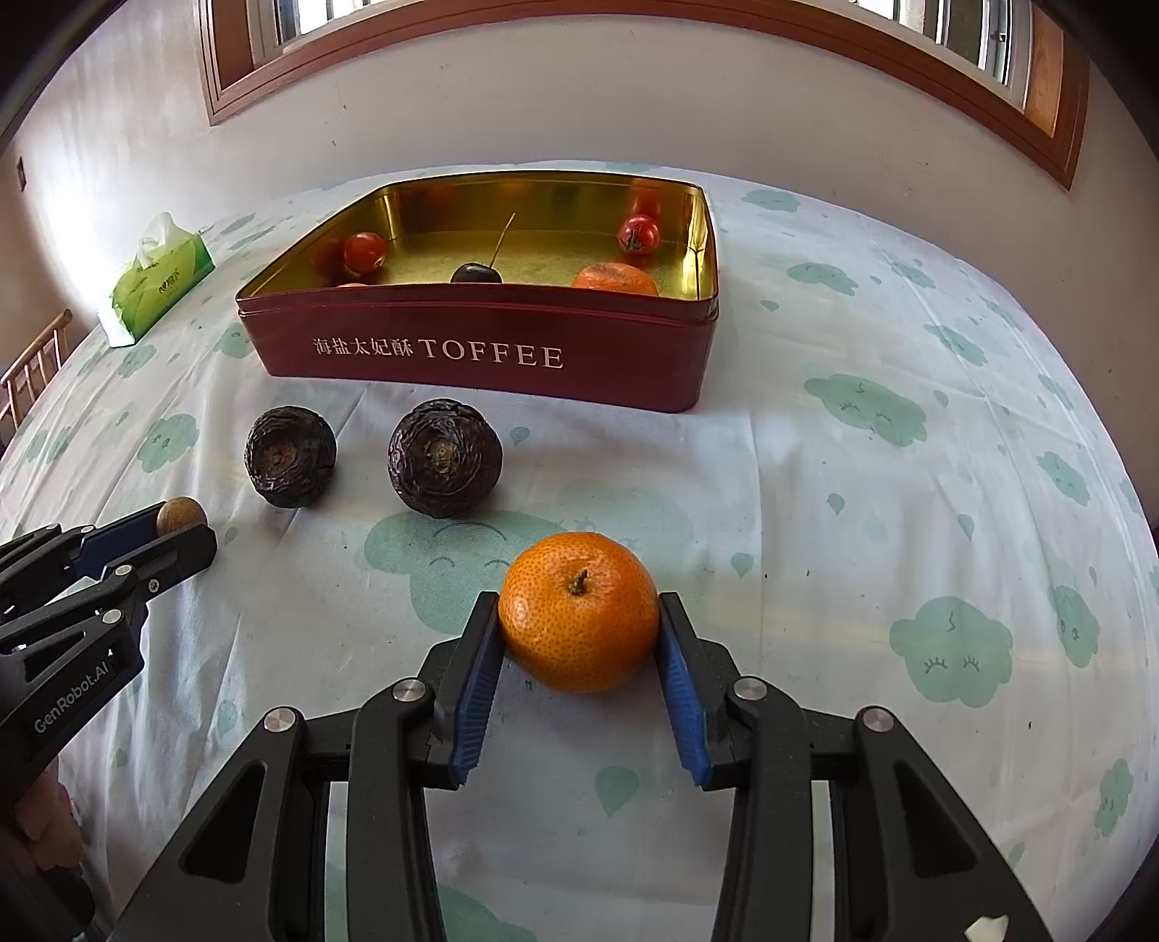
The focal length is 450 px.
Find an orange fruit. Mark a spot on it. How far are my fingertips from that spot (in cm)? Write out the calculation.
Where the fingertips would meet: pixel (582, 614), depth ≈ 12.9 cm
Orange fruit: pixel (577, 600), depth ≈ 9.8 cm
Ahead = object depth − fingertip depth = 9.8 − 12.9 = -3.1 cm
Right of the fingertips ≈ -0.1 cm
Down from the fingertips ≈ -1.2 cm
Straight-line distance = √(ahead² + right² + down²) = √((-3.1)² + (-0.1)² + (-1.2)²) = 3.3 cm
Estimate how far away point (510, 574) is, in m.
0.109
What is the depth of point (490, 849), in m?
0.087
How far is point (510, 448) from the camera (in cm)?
16.4
